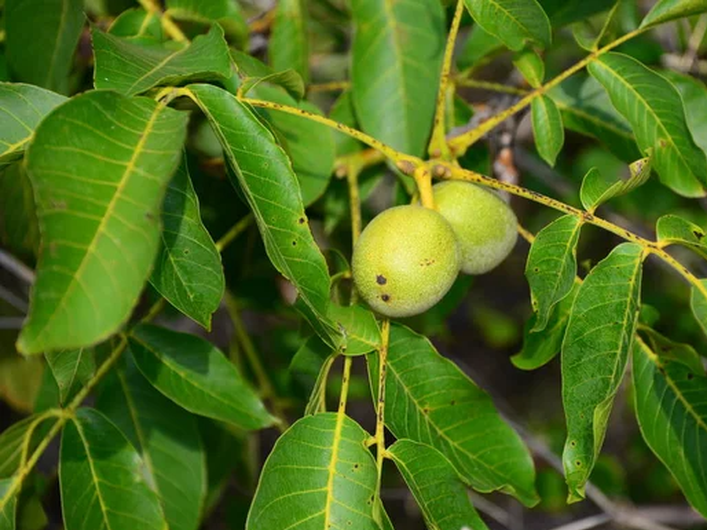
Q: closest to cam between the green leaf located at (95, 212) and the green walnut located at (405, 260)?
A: The green leaf.
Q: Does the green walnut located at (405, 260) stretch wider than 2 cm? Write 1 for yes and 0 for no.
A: 1
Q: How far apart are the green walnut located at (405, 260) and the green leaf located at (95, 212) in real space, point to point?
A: Looks like 13.6 cm.
